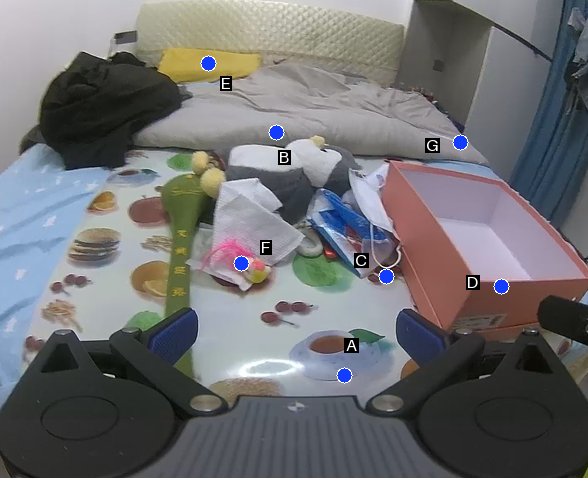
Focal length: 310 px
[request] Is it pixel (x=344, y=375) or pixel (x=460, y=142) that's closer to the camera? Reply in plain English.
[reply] Pixel (x=344, y=375) sits closer.
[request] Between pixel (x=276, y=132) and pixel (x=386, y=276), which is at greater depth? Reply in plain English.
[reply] I think pixel (x=276, y=132).
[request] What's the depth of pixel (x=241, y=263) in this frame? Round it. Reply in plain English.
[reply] Pixel (x=241, y=263) sits about 42 cm away.
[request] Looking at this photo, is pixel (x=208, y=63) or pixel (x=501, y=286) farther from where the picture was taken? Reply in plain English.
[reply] That would be pixel (x=208, y=63).
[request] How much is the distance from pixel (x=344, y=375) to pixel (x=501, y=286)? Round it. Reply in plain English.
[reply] The distance is about 21 cm.
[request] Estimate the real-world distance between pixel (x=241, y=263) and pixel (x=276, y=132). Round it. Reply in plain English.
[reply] I'd say 46 cm.
